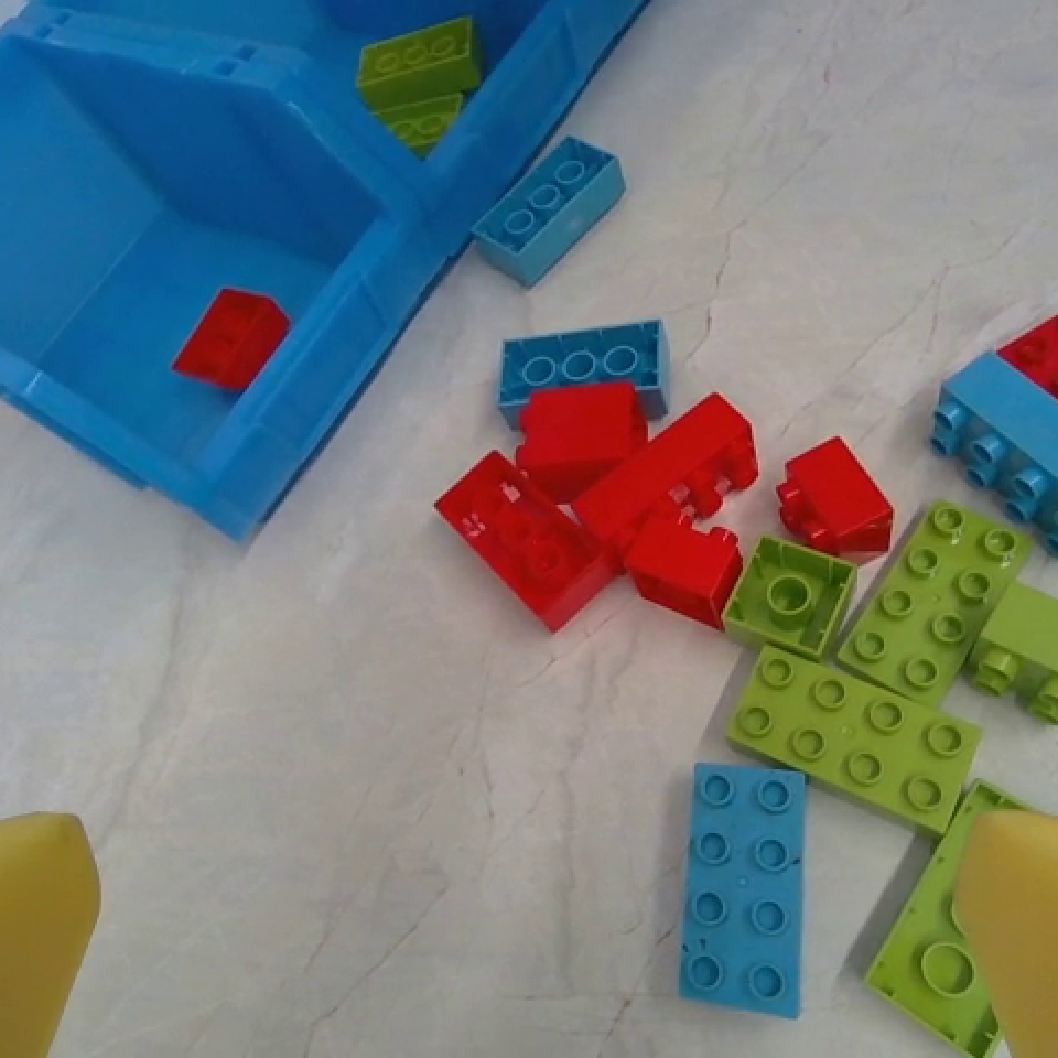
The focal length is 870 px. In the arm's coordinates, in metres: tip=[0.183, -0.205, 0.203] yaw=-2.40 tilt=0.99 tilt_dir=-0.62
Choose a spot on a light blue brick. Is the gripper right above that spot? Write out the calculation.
Light blue brick: pixel (746, 887)
Where the gripper would land: (717, 947)
Gap right in the image ≈ 0.010 m
Gap up in the image ≈ 0.015 m
Image right, in the arm's axes = (cos(yaw), sin(yaw)) = (cos(-2.40), sin(-2.40)) = (-0.737, -0.675)
Image up, in the arm's axes = (-sin(yaw), cos(yaw)) = (0.675, -0.737)
Move = gap right · image right + gap up · image up = 0.010 · (-0.737, -0.675) + 0.015 · (0.675, -0.737) = (0.003, -0.018) m
Goal = tip + move = (0.183, -0.205) + (0.003, -0.018) = (0.186, -0.223) m
Length of the move = √(0.003² + (-0.018)²) = 0.018 m
Lined up (within 0.02 m)? 0.018 < 0.02, so yes
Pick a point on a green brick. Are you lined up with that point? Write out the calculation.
Green brick: pixel (940, 948)
Where the gripper would land: (717, 947)
Gap right in the image ≈ 0.057 m
Gap up in the image ≈ -0.002 m
Image right, in the arm's axes = (cos(yaw), sin(yaw)) = (cos(-2.40), sin(-2.40)) = (-0.737, -0.675)
Image up, in the arm's axes = (-sin(yaw), cos(yaw)) = (0.675, -0.737)
Move = gap right · image right + gap up · image up = 0.057 · (-0.737, -0.675) + (-0.002) · (0.675, -0.737) = (-0.043, -0.037) m
Goal = tip + move = (0.183, -0.205) + (-0.043, -0.037) = (0.140, -0.242) m
Length of the move = √((-0.043)² + (-0.037)²) = 0.057 m
Lined up (within 0.02 m)? 0.057 ≥ 0.02, so no
